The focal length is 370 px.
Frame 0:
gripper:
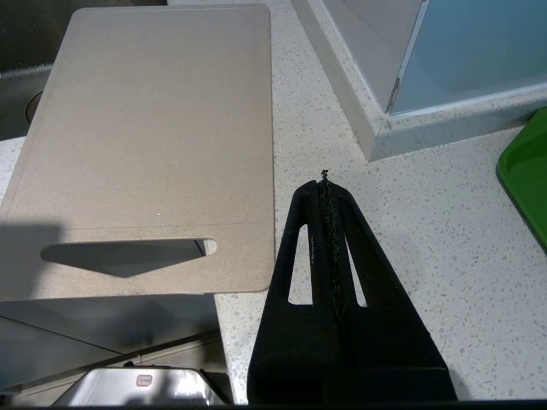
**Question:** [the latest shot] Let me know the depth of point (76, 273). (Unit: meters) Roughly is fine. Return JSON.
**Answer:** {"answer_m": 0.32}

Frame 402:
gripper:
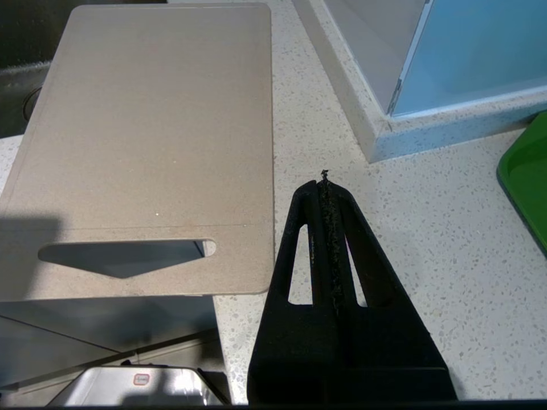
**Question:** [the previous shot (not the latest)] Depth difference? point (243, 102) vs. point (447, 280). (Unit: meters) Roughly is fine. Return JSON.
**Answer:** {"answer_m": 0.10}

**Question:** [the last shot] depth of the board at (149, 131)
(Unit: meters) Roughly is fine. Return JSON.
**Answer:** {"answer_m": 0.38}

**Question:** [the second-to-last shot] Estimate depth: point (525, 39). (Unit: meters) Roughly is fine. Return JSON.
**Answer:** {"answer_m": 0.28}

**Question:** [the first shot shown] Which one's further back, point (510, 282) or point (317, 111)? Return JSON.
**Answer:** {"answer": "point (317, 111)"}

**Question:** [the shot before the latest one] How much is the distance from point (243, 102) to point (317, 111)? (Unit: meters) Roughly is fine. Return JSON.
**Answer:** {"answer_m": 0.08}

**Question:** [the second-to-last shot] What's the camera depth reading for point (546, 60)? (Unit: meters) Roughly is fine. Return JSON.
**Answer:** {"answer_m": 0.31}

